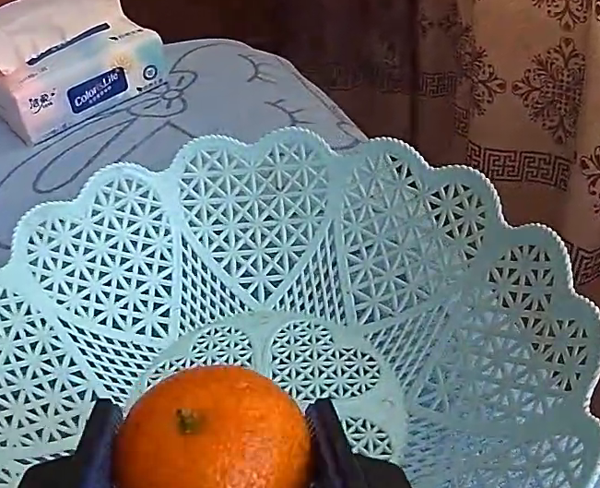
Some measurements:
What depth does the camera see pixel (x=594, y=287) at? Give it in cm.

60.7 cm

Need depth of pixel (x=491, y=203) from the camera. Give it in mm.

203 mm

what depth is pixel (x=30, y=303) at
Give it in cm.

20.1 cm

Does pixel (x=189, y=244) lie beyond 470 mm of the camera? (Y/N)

N

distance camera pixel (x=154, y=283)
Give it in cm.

23.5 cm

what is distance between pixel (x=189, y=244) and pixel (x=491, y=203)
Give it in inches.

5.0 in

